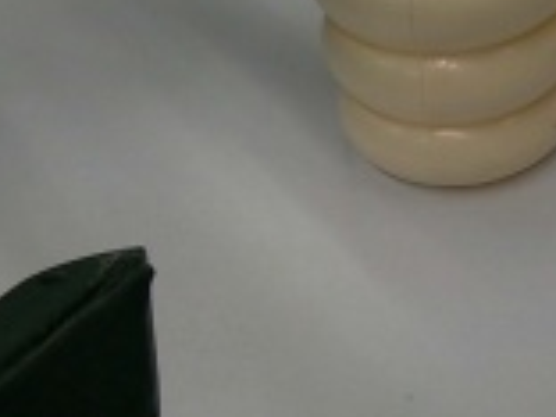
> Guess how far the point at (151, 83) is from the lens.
0.41 meters
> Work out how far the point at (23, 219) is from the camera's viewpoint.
0.36 meters
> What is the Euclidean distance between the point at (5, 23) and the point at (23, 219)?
0.18 meters
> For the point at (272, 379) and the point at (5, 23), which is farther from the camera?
the point at (5, 23)
